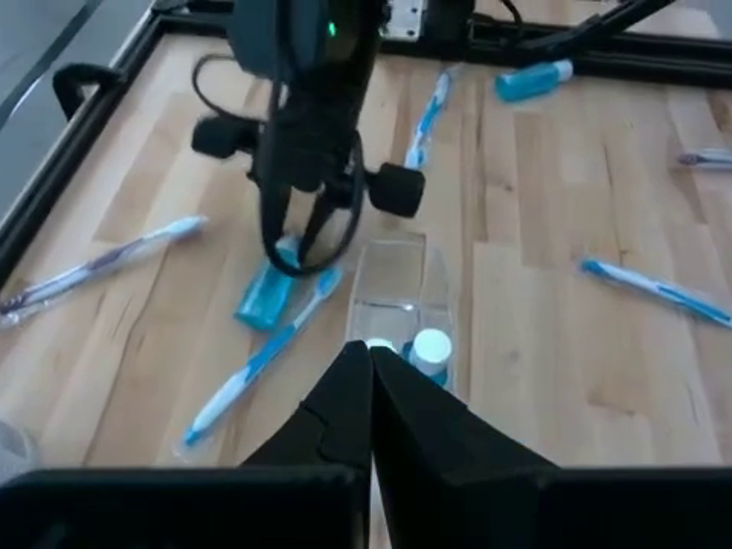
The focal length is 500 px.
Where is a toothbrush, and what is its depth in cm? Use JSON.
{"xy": [235, 386], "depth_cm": 36.9}
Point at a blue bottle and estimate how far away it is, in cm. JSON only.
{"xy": [529, 83], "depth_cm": 56.0}
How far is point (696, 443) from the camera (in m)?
0.353
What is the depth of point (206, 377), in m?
0.382
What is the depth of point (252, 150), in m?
0.400
